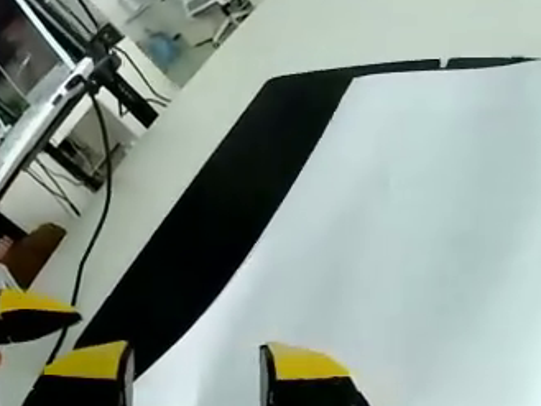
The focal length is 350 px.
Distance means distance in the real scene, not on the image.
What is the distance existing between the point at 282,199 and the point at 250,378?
0.373ft

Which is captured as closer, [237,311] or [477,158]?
[477,158]

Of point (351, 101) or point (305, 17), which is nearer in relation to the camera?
point (351, 101)

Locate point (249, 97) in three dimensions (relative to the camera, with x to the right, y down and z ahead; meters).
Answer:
(-0.019, -0.107, 0.345)

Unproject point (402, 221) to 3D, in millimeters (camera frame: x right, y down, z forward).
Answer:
(66, 9, 165)

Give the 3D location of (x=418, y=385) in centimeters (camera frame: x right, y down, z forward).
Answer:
(6.0, 6.7, 11.1)

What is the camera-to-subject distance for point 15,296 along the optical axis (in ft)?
0.49

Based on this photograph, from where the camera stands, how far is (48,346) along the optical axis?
0.25 metres

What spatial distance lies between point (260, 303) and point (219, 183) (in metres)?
0.12

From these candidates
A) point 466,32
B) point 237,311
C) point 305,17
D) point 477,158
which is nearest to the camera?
point 477,158

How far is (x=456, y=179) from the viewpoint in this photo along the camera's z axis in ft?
0.52

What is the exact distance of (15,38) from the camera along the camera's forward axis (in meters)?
0.34

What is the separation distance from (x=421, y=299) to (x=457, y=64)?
0.17m

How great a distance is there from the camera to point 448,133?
0.588ft

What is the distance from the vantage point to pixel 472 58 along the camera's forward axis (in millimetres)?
205

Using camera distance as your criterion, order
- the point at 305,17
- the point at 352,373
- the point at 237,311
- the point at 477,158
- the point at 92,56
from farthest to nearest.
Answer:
1. the point at 305,17
2. the point at 92,56
3. the point at 237,311
4. the point at 477,158
5. the point at 352,373

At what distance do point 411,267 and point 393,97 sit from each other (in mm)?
129

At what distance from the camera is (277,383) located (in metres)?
0.10

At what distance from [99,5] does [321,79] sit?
4135 mm

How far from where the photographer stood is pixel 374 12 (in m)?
0.32

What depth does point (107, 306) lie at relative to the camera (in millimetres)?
247

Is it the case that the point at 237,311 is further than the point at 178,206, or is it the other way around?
the point at 178,206

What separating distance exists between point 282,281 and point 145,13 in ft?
12.89
